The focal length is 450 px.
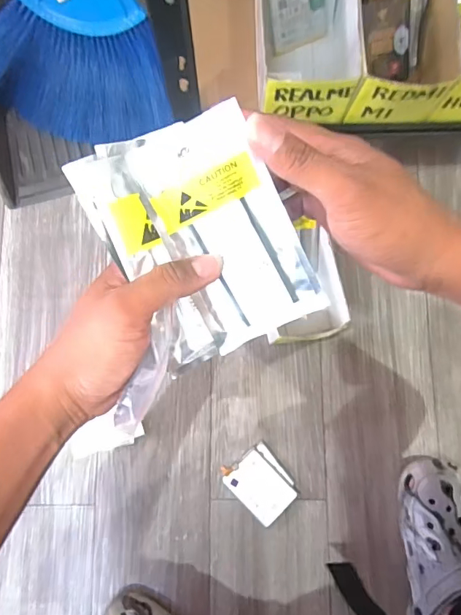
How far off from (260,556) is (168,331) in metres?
0.43

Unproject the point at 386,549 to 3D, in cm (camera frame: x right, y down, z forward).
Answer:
(20.2, 31.2, 58.5)

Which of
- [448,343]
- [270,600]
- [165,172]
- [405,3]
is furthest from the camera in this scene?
[448,343]

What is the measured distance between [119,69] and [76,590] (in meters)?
0.68

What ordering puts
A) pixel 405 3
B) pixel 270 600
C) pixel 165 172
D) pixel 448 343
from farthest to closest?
pixel 448 343 → pixel 270 600 → pixel 405 3 → pixel 165 172

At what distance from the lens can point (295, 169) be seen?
24.6 centimetres

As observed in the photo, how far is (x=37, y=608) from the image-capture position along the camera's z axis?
22.76 inches

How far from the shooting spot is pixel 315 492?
0.59 meters

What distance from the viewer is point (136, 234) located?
0.904 feet

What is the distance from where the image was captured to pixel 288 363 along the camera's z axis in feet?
2.08

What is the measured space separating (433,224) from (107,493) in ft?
1.76

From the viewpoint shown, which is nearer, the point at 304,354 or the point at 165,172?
the point at 165,172

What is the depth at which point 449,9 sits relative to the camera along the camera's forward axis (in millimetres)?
443

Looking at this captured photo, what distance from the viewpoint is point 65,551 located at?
590 millimetres

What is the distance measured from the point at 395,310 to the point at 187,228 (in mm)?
450

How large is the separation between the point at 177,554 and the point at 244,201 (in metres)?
0.50

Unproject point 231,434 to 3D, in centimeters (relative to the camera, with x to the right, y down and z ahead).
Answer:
(0.1, 17.3, 61.4)

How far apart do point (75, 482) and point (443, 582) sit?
0.46m

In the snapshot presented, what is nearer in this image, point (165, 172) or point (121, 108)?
point (165, 172)

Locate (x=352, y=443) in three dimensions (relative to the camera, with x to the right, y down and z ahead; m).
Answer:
(0.163, 0.182, 0.605)

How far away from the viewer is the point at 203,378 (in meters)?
0.63

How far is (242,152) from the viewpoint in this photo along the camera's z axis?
0.872 ft

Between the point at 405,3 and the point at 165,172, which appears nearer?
the point at 165,172
